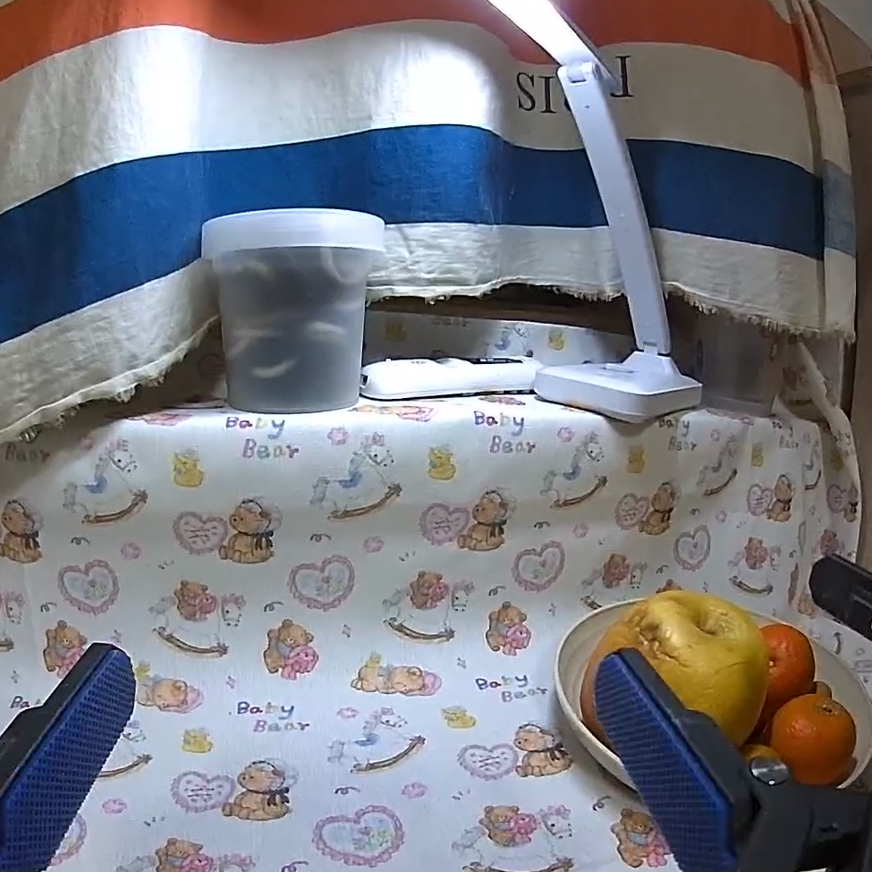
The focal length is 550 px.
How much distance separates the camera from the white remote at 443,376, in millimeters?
336mm
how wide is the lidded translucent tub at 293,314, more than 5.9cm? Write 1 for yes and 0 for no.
1
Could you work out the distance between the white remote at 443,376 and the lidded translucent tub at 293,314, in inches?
4.3in
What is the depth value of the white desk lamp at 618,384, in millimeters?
302mm
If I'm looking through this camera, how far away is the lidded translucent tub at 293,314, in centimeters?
27.4cm
